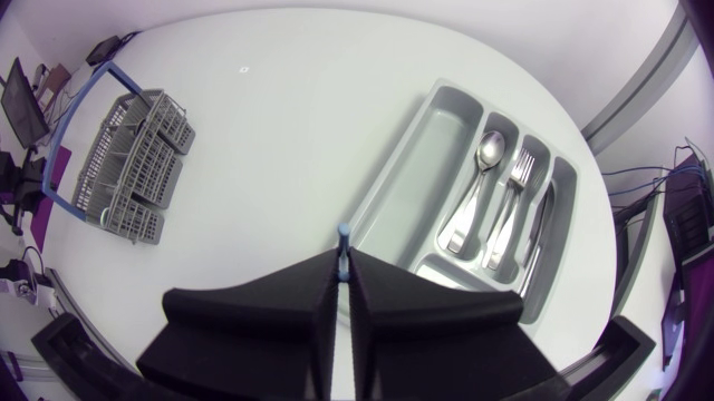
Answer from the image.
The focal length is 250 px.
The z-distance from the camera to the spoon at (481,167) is 337 millimetres.
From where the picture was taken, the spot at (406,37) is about 468 millimetres away.
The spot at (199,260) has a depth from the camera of 308 millimetres.
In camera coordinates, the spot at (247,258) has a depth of 309 millimetres.
